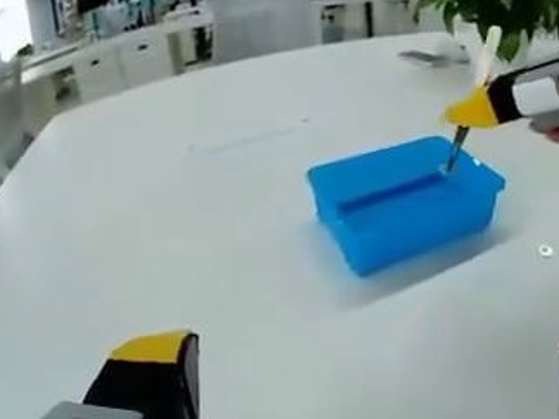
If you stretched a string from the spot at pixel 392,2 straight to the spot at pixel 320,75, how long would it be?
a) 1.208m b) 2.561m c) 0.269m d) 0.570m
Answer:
b)
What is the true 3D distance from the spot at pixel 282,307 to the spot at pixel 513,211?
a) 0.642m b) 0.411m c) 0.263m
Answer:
c)
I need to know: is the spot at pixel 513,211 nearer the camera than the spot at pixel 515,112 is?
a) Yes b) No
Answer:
b)
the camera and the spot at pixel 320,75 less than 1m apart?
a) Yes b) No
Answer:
a)
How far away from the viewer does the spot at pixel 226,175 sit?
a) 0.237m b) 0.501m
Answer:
b)
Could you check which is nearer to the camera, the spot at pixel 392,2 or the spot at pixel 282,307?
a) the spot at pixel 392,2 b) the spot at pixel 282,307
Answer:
b)
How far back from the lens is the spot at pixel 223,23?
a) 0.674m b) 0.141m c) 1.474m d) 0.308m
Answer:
c)
